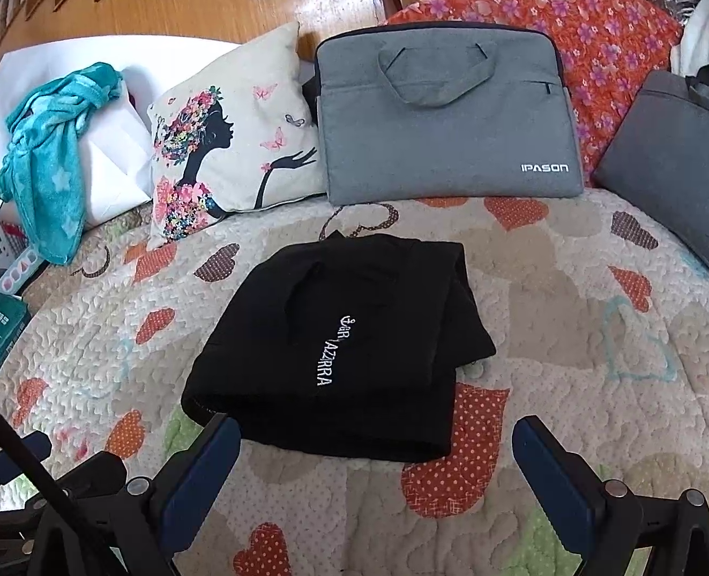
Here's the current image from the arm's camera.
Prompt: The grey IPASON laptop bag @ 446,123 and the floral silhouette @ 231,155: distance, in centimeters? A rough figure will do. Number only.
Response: 33

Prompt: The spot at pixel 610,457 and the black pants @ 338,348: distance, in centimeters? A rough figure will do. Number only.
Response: 19

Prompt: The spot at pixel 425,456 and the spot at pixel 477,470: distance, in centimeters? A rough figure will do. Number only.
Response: 3

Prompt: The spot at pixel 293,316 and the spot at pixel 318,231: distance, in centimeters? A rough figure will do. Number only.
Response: 23

